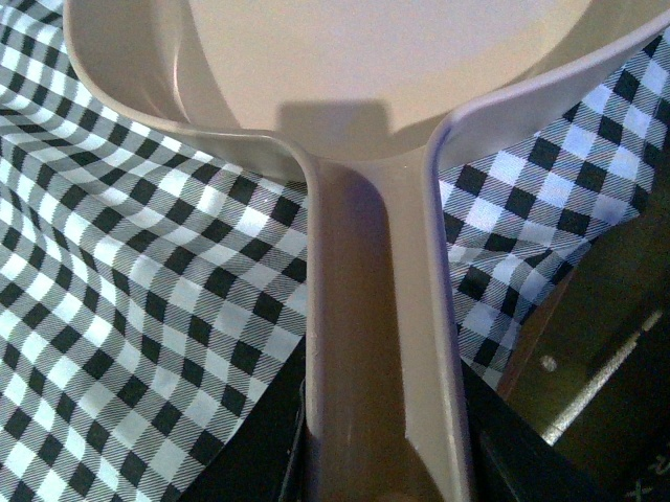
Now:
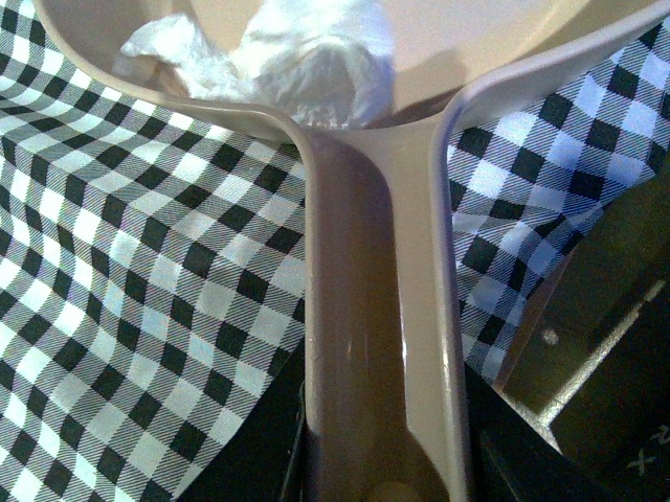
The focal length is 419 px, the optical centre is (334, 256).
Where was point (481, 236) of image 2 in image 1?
[475, 266]
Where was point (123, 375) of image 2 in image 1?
[146, 386]
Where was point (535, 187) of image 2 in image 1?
[526, 223]
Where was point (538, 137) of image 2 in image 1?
[529, 178]
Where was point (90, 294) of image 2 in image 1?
[116, 309]
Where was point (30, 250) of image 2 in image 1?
[62, 266]
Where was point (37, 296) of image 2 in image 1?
[69, 309]
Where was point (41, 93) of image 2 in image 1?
[77, 126]
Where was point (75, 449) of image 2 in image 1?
[100, 453]
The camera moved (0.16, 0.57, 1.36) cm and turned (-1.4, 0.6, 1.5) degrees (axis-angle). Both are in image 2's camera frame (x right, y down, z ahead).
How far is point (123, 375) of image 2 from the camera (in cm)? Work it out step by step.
In image 1: (146, 386)
Lens distortion: small
With the camera's turn undone = (146, 386) rotated by (1.4, -0.6, -1.5) degrees = (145, 380)
Parallax in x = 145 - 123 = 22 px
Pixels from centre = 145 - 334 = -189 px
Depth = (focal length · move right - pixels from centre · move ahead) / parallax = (419 · 0.16 - (-189) · 1.36) / 22 = (67.04 - (-257.04)) / 22 = 324.08 / 22 = 14.7 cm
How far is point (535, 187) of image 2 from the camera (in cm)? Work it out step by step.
In image 1: (526, 223)
Lens distortion: small
With the camera's turn undone = (526, 223) rotated by (1.4, -0.6, -1.5) degrees = (520, 208)
Parallax in y = 208 - 187 = 21 px
Pixels from centre = 208 - 256 = -48 px
Depth = (focal length · move down - pixels from centre · move ahead) / parallax = (419 · 0.57 - (-48) · 1.36) / 21 = (238.83 - (-65.28)) / 21 = 304.11 / 21 = 14.5 cm
